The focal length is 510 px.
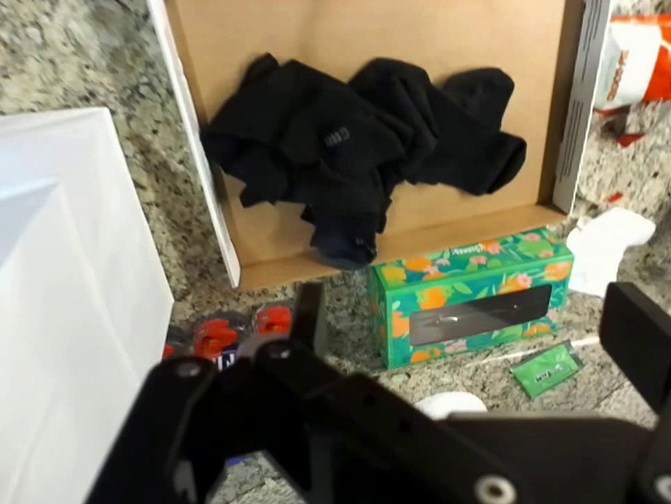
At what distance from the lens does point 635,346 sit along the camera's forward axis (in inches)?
5.31

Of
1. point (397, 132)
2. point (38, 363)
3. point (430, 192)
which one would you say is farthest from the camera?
point (430, 192)

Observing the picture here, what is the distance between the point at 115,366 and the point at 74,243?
4.07 inches

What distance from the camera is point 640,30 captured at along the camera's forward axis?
0.48 meters

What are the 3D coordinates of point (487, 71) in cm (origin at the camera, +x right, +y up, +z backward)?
(15.0, 17.8, -49.6)

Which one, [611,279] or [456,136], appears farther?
[611,279]

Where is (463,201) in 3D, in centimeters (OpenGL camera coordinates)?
(15.0, 5.8, -58.8)

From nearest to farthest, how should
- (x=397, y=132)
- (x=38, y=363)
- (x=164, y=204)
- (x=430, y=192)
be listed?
1. (x=38, y=363)
2. (x=397, y=132)
3. (x=164, y=204)
4. (x=430, y=192)

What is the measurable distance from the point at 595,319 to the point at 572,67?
1.055 feet

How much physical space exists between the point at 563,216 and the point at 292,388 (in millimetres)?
559

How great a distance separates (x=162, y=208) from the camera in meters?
0.53

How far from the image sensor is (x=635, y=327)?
0.442 feet

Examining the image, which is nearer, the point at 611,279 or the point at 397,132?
the point at 397,132

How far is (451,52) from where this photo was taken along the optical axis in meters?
0.49

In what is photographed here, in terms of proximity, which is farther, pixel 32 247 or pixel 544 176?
pixel 544 176

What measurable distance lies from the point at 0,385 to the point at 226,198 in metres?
0.31

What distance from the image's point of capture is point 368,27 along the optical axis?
1.534ft

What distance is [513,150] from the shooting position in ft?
1.79

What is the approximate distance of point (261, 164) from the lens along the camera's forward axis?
483mm

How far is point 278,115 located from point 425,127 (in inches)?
5.39

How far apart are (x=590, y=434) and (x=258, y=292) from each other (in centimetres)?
54.4

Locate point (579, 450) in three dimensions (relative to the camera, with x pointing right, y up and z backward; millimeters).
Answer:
(42, -34, -85)

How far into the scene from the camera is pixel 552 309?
0.60 metres
